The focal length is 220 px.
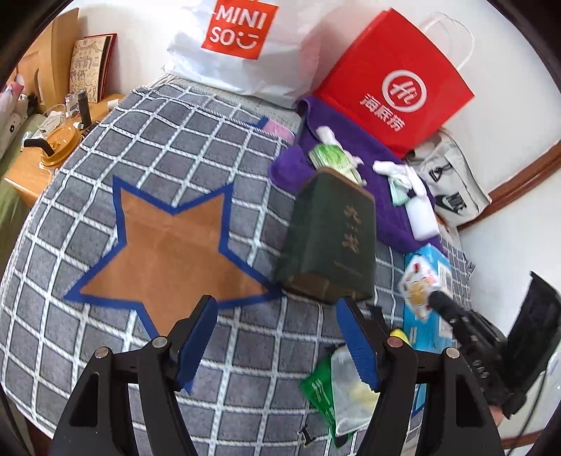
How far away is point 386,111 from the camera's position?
303 mm

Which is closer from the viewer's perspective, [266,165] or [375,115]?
[266,165]

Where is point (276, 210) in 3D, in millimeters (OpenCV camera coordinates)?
(0, -36, 233)

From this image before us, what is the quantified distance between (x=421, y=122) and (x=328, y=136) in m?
0.21

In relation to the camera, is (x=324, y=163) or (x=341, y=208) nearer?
(x=341, y=208)

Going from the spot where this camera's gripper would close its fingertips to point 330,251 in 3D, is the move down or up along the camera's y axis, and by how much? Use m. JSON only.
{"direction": "up", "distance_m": 0.029}

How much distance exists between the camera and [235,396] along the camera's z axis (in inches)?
5.80

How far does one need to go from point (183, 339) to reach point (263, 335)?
118 mm

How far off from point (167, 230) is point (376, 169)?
35.6 cm

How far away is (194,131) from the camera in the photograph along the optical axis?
226mm

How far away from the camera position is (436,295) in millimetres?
170

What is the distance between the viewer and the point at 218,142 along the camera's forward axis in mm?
234

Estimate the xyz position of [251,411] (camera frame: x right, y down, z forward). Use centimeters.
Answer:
(-2.3, 14.7, 14.7)

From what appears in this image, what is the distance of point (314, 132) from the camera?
0.31 m

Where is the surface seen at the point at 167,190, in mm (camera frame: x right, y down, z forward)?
(-106, -52, 186)

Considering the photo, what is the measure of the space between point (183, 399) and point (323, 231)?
0.18 meters

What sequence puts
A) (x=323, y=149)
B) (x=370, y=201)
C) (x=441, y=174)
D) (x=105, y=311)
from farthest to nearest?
(x=441, y=174), (x=323, y=149), (x=370, y=201), (x=105, y=311)

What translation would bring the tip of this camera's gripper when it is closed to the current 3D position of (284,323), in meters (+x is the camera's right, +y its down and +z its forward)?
(0.007, 0.041, 0.063)

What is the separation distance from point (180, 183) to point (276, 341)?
180 mm

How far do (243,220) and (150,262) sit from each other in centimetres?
9.7

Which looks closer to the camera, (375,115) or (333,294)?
(333,294)

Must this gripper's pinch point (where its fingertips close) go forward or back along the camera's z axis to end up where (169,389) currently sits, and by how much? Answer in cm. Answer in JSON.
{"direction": "back", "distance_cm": 7.9}

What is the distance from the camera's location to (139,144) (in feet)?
0.61

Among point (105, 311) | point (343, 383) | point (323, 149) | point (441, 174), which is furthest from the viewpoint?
point (441, 174)

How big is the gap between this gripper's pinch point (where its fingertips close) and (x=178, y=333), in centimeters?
6.7

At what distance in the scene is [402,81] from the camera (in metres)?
0.24

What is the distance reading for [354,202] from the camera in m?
0.20
